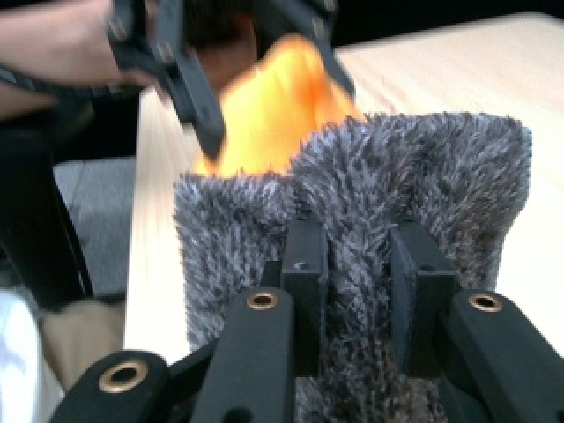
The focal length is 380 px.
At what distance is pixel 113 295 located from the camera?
0.470m

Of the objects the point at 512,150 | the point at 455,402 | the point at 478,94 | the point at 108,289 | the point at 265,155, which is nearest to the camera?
the point at 455,402

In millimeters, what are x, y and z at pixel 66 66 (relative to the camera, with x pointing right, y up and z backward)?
(-158, 107, -295)

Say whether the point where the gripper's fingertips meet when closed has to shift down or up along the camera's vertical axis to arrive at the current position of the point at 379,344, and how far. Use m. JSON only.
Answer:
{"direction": "down", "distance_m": 0.024}

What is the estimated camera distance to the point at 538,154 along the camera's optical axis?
308 mm

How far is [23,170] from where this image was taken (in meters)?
0.400

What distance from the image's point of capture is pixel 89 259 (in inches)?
49.76

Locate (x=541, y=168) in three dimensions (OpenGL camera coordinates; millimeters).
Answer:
(212, 35, -295)

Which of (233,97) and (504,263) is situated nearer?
(233,97)

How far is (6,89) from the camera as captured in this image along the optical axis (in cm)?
33.1

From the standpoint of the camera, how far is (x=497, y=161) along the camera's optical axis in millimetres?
90

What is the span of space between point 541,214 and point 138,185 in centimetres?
32.6

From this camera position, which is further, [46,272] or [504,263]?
[46,272]

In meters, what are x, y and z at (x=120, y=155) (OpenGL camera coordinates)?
(-0.541, 0.188, -1.342)

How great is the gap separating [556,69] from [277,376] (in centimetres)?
52.6

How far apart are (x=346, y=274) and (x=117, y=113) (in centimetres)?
130.8

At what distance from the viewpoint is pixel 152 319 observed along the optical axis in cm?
24.0

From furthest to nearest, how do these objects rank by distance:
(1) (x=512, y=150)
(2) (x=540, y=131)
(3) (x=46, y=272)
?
(3) (x=46, y=272), (2) (x=540, y=131), (1) (x=512, y=150)

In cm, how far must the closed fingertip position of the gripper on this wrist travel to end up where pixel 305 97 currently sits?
5.5

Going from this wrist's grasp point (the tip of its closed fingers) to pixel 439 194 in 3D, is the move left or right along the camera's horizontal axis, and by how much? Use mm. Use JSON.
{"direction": "right", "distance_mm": 20}

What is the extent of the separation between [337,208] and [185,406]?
0.049 metres

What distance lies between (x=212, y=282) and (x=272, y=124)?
6.5 centimetres

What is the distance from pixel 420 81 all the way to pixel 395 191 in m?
0.403

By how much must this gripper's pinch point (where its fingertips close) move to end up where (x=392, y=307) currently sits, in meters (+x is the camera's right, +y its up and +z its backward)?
(0.007, -0.015, 0.026)

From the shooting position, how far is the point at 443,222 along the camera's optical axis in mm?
92

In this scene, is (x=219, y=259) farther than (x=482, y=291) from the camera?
Yes

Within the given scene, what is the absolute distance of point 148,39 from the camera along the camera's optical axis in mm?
173
